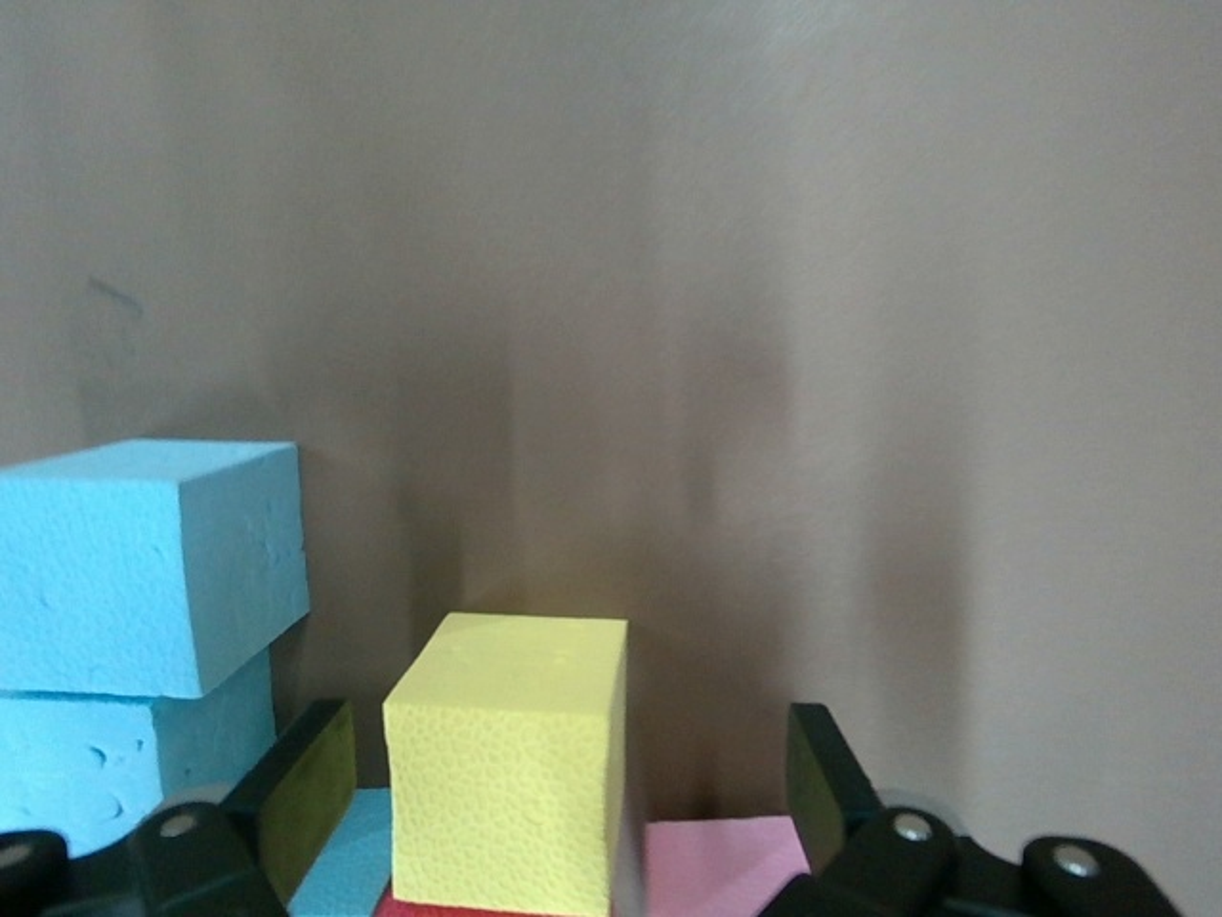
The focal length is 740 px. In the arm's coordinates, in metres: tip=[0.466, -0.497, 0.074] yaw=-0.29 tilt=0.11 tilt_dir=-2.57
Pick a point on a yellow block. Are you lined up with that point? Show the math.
Yellow block: at (506, 711)
Spot straight below the gripper: (584, 690)
Offset right in the picture ≈ -0.018 m
Offset up in the picture ≈ -0.001 m
Picture right, in the arm's axes = (cos(yaw), sin(yaw)) = (cos(-0.29), sin(-0.29)) = (0.958, -0.286)
Picture up, in the arm's axes = (-sin(yaw), cos(yaw)) = (0.286, 0.958)
Move = offset right × picture right + offset up × picture up = -0.018 × (0.958, -0.286) + (-0.001) × (0.286, 0.958) = (-0.018, 0.004) m
Target = tip + move = (0.466, -0.497) + (-0.018, 0.004) = (0.448, -0.493) m
Distance to move = √((-0.018)² + 0.004²) = 0.018 m
Lined up (within 0.02 m)? 0.018 < 0.02, so yes
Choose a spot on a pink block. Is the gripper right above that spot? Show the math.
Pink block: at (722, 868)
Spot straight below the gripper: (584, 690)
Offset right in the picture ≈ 0.040 m
Offset up in the picture ≈ -0.096 m
Picture right, in the arm's axes = (cos(yaw), sin(yaw)) = (cos(-0.29), sin(-0.29)) = (0.958, -0.286)
Picture up, in the arm's axes = (-sin(yaw), cos(yaw)) = (0.286, 0.958)
Move = offset right × picture right + offset up × picture up = 0.040 × (0.958, -0.286) + (-0.096) × (0.286, 0.958) = (0.011, -0.103) m
Target = tip + move = (0.466, -0.497) + (0.011, -0.103) = (0.477, -0.600) m
Distance to move = √(0.011² + (-0.103)²) = 0.104 m
Lined up (within 0.02 m)? 0.104 ≥ 0.02, so no
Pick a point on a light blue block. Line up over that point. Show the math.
Light blue block: at (155, 558)
Spot straight below the gripper: (584, 690)
Offset right in the picture ≈ -0.110 m
Offset up in the picture ≈ 0.036 m
Picture right, in the arm's axes = (cos(yaw), sin(yaw)) = (cos(-0.29), sin(-0.29)) = (0.958, -0.286)
Picture up, in the arm's axes = (-sin(yaw), cos(yaw)) = (0.286, 0.958)
Move = offset right × picture right + offset up × picture up = -0.110 × (0.958, -0.286) + 0.036 × (0.286, 0.958) = (-0.095, 0.066) m
Target = tip + move = (0.466, -0.497) + (-0.095, 0.066) = (0.371, -0.431) m
Distance to move = √((-0.095)² + 0.066²) = 0.116 m
Lined up to begin with (within 0.02 m)? 0.116 ≥ 0.02, so no
